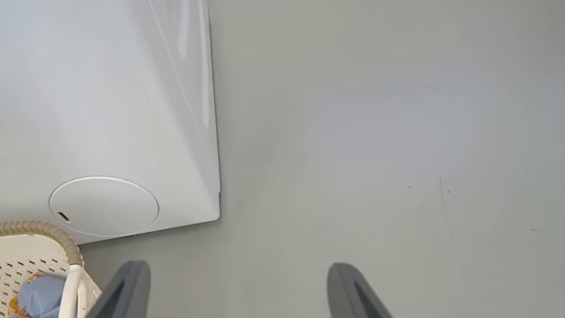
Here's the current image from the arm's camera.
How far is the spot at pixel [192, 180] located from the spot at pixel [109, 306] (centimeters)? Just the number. 32.3
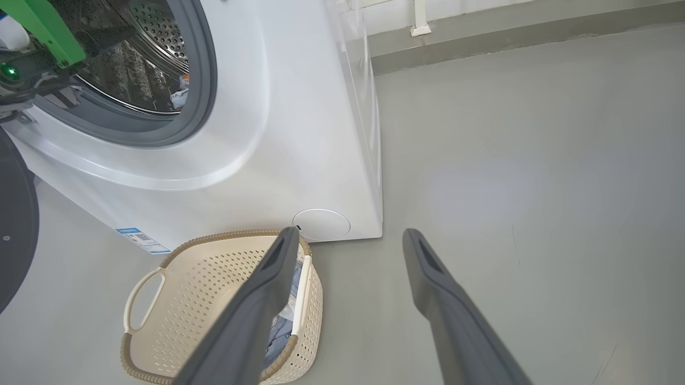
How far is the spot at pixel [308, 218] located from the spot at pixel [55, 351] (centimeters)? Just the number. 64.1
